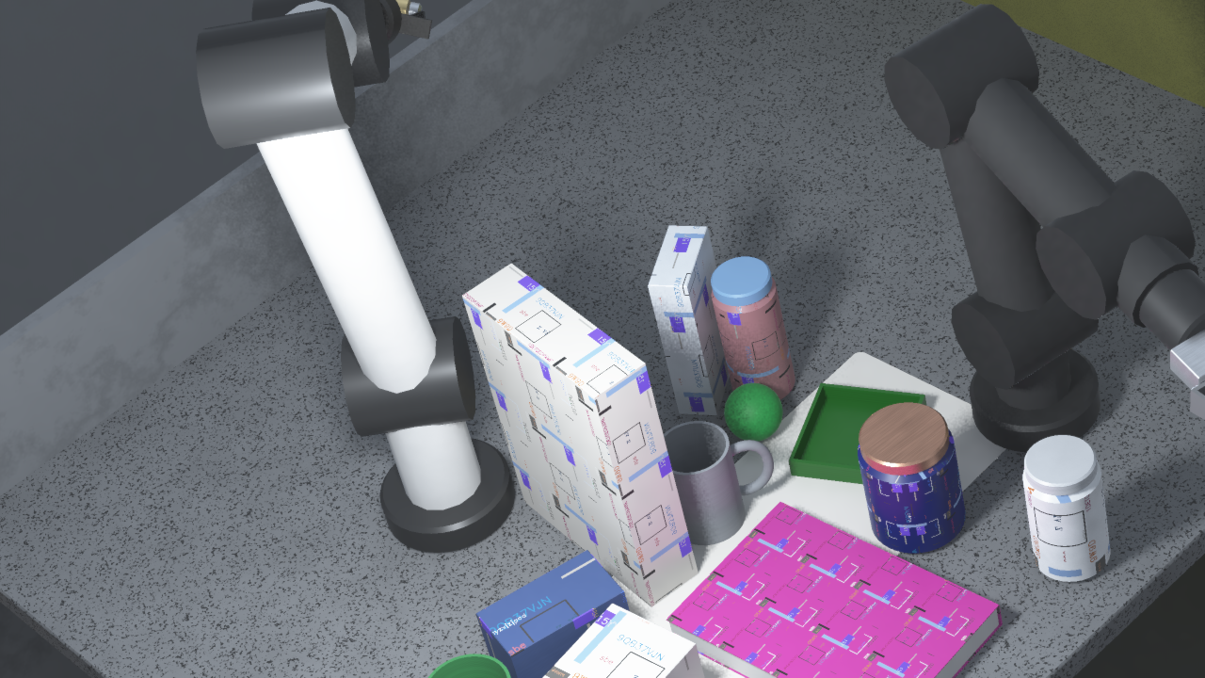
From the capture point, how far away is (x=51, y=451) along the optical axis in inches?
121.03

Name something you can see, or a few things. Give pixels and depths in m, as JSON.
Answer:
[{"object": "jar", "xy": [910, 477], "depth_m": 2.681}]

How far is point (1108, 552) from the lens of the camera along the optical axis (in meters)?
2.689

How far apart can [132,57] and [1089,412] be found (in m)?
2.266

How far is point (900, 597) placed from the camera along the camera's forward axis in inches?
105.52

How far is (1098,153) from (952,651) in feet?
2.314

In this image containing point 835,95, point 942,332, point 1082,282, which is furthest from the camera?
point 835,95

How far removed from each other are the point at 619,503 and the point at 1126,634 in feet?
3.225

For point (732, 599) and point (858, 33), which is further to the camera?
point (858, 33)

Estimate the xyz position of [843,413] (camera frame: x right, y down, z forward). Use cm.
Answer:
(23.4, 7.3, 289.8)

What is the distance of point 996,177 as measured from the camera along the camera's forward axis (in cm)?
265.1

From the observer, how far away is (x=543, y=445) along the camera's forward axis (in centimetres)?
276.1

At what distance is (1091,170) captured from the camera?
2.576 m

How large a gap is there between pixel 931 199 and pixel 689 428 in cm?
46.5

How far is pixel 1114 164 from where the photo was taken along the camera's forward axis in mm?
3092

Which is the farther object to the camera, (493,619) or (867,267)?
(867,267)

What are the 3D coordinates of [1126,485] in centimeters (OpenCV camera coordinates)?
(48.5, 13.6, 276.3)

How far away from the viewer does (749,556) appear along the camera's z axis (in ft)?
9.027
